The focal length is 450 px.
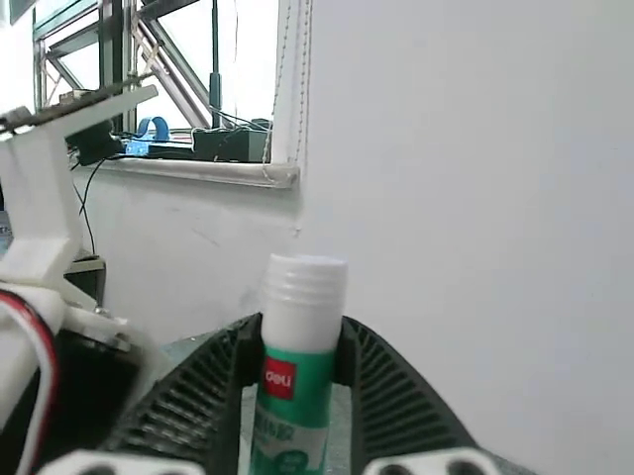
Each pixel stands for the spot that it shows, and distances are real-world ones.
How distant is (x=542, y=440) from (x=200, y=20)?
1.150 metres

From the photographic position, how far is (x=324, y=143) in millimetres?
576

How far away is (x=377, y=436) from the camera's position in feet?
0.275

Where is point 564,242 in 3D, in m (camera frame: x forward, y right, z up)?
(0.386, 0.204, -0.004)

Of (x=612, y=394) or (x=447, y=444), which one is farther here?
(x=612, y=394)

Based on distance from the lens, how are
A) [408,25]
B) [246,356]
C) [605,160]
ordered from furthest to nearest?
[408,25] → [605,160] → [246,356]

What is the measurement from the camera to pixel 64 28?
174.4 centimetres

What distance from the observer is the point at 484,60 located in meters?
0.424

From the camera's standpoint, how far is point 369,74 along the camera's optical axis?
51.8 cm

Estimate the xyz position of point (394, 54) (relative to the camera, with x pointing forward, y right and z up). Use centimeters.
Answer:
(49.3, 7.5, 20.2)

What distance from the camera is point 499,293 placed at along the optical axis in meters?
0.426

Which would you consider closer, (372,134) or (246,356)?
(246,356)

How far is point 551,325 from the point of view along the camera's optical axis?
0.395m

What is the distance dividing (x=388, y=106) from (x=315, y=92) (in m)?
0.122

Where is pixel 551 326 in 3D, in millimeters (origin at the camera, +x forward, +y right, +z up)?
(395, 198, -78)

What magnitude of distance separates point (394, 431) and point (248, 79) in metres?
0.972

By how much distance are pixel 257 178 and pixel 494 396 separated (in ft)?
1.431

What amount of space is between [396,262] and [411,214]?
58mm

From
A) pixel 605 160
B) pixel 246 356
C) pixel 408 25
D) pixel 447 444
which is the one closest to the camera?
pixel 447 444

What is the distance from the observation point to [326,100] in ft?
1.867

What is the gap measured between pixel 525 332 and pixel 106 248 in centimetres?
103.6

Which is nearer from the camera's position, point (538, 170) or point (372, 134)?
point (538, 170)

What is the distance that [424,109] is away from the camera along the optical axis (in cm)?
47.2
